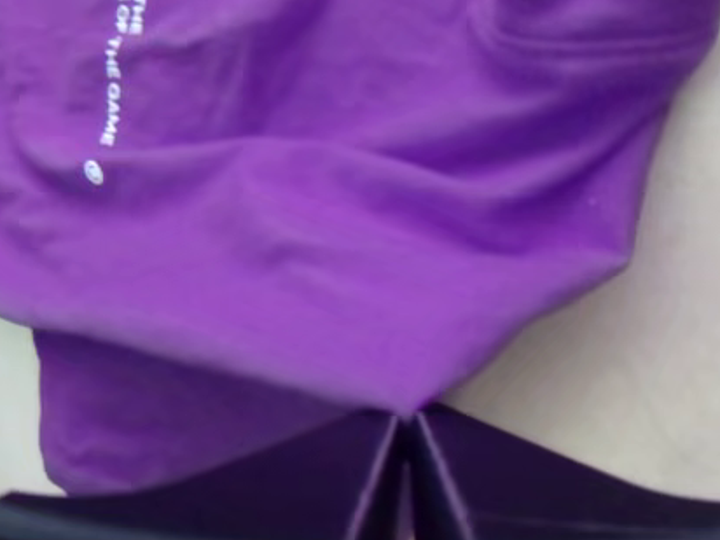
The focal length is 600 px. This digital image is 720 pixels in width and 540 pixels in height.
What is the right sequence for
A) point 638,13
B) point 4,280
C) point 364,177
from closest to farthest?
1. point 638,13
2. point 364,177
3. point 4,280

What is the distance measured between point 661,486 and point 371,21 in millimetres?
159

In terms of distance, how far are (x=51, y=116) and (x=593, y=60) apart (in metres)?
0.205

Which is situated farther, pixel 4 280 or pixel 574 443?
pixel 4 280

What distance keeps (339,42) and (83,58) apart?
0.118 m

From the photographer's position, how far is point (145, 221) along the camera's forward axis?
18.7cm

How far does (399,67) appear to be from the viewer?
0.157 metres

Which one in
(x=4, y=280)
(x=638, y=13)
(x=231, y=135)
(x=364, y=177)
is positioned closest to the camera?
(x=638, y=13)

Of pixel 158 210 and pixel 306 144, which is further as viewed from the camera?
pixel 158 210

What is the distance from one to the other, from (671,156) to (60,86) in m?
0.226

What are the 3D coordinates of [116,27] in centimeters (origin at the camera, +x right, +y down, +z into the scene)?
(-9.5, -9.1, 20.3)

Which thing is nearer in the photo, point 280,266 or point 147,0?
point 280,266

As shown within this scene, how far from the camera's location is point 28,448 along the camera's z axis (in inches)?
12.01

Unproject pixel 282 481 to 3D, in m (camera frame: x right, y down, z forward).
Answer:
(-0.008, 0.022, 0.059)

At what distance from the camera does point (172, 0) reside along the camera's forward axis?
188 millimetres

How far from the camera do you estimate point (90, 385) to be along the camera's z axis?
20.2 cm

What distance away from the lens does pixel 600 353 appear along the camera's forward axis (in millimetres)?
155

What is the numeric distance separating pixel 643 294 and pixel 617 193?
0.031 metres

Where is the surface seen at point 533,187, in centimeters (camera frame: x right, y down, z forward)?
(4.1, -2.0, 13.8)

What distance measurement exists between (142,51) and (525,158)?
0.455 ft

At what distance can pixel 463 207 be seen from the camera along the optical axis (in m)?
0.143

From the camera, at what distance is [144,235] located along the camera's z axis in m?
0.185

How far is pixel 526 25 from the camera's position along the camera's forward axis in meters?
0.132
